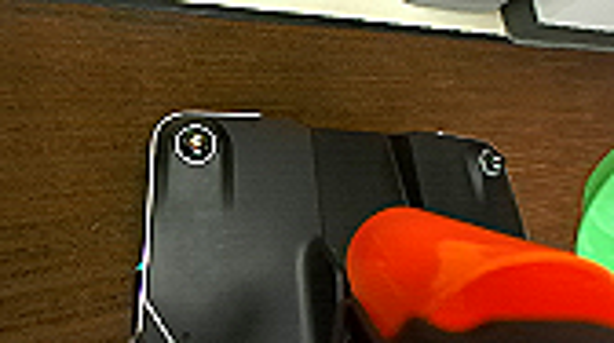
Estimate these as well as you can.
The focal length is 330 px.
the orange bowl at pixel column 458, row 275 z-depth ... 4.0 in
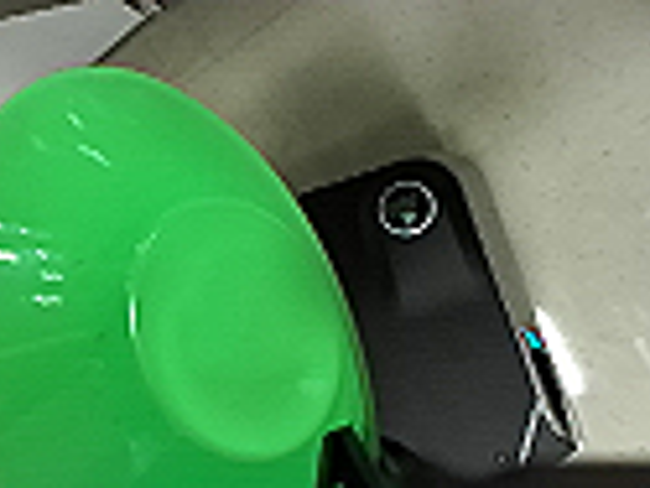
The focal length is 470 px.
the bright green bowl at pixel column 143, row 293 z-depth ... 7.7 in
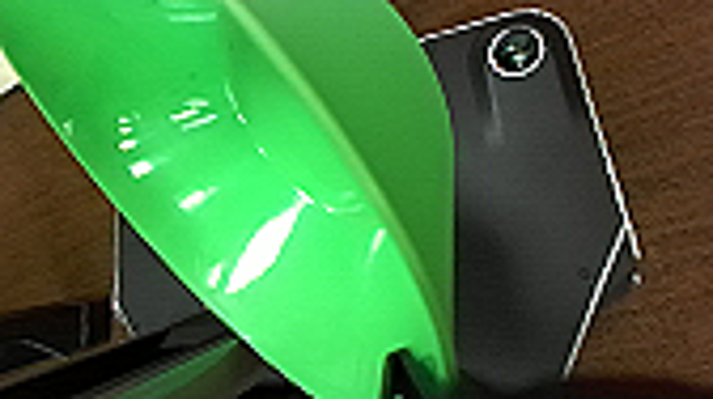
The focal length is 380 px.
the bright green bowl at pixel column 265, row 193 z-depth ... 8.1 in
